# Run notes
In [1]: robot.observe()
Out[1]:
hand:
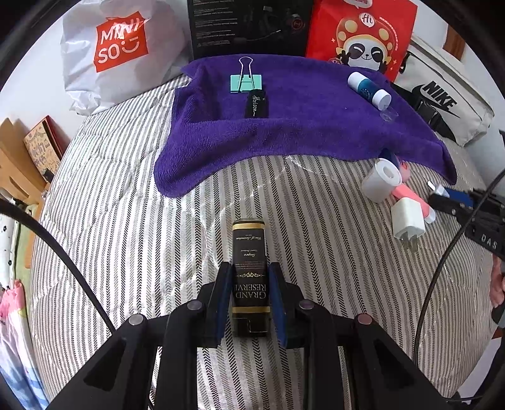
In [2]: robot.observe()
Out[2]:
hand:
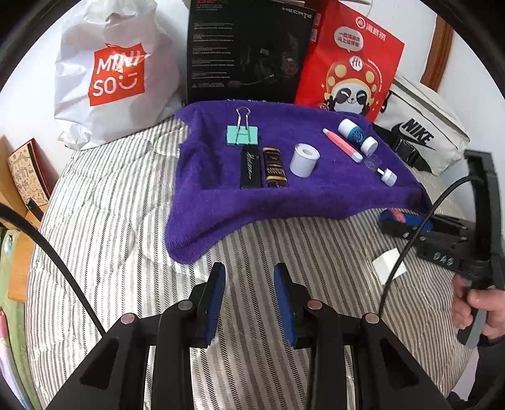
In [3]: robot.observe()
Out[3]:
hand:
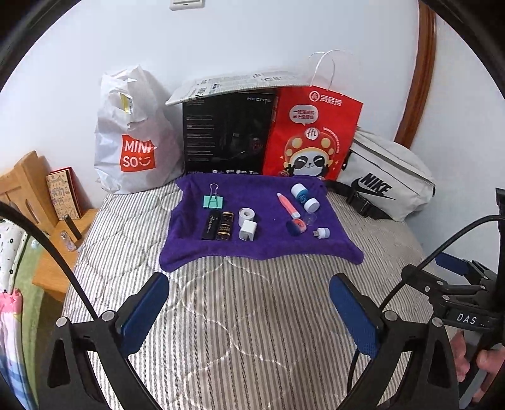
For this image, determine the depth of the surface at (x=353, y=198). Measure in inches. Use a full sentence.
The range from the camera to the surface at (x=353, y=198) is 19.0 in.
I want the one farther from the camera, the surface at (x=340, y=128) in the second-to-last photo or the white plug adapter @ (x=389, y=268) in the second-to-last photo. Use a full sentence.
Checking the surface at (x=340, y=128) in the second-to-last photo against the white plug adapter @ (x=389, y=268) in the second-to-last photo, the farther from the camera turns out to be the surface at (x=340, y=128) in the second-to-last photo.
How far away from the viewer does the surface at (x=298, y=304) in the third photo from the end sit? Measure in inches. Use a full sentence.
The surface at (x=298, y=304) in the third photo from the end has a depth from the camera of 2.9 in.
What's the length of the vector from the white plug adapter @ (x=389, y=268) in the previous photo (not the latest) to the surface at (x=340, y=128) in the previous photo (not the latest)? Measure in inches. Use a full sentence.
A string stretched from the white plug adapter @ (x=389, y=268) in the previous photo (not the latest) to the surface at (x=340, y=128) in the previous photo (not the latest) would measure 10.6 in.
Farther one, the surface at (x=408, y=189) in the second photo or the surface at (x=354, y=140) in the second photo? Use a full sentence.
Ranking the surface at (x=408, y=189) in the second photo and the surface at (x=354, y=140) in the second photo by depth, the farther comes out as the surface at (x=354, y=140) in the second photo.
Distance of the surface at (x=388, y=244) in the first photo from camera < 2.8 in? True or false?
False.
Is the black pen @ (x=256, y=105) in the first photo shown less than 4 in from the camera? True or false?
False.
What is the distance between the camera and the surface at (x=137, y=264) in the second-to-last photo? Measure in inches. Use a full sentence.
The range from the camera to the surface at (x=137, y=264) in the second-to-last photo is 5.8 in.
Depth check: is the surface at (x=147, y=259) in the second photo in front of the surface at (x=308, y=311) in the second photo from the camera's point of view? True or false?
False.
